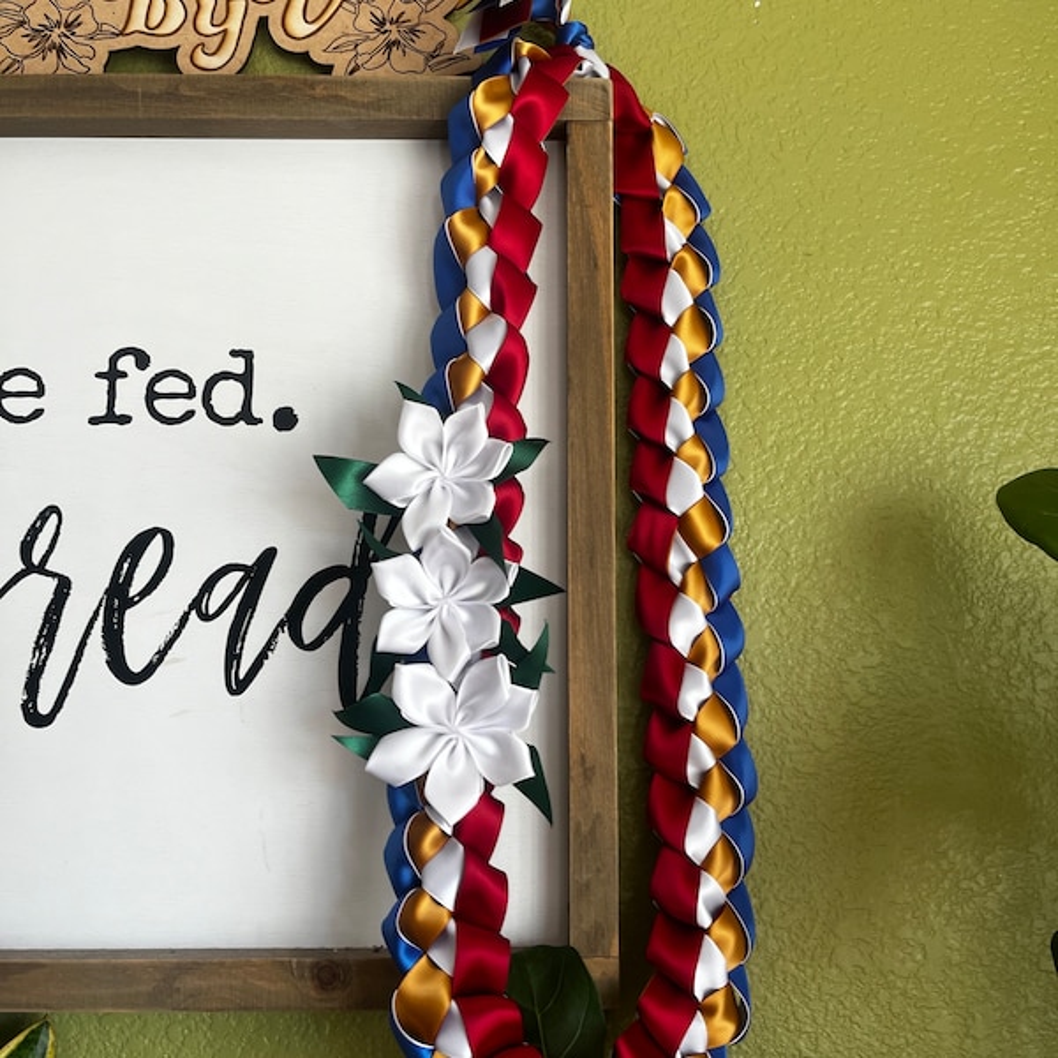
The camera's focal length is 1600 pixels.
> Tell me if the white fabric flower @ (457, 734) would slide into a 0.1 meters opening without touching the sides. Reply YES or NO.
YES
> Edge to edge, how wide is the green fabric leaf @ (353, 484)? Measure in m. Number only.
0.019
